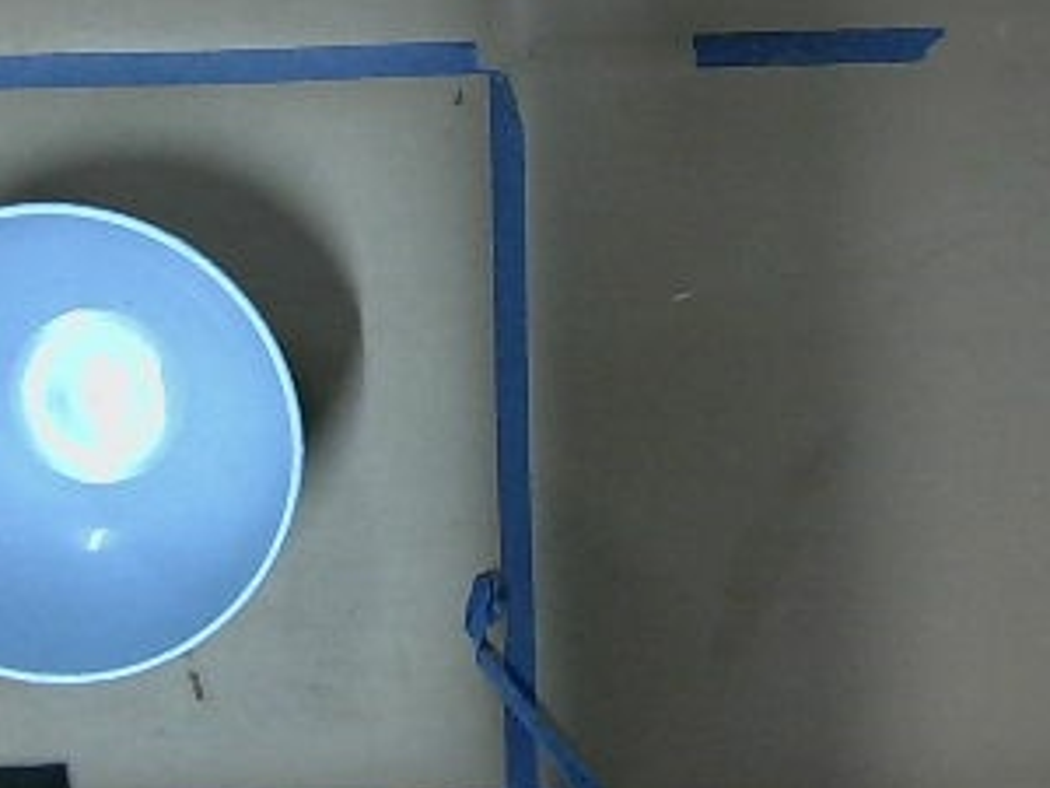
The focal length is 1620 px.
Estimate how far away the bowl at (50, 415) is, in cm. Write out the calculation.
Physical span ≈ 13.3 cm
Edges: (56, 204), (56, 681)
Apparent span = 681 − 204 = 477 px
Distance = focal length × physical span ÷ apparent span = 1620 × 13.3 ÷ 477 = 45.2 cm
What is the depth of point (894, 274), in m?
0.490
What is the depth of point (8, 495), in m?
0.491
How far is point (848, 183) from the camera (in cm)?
48.6
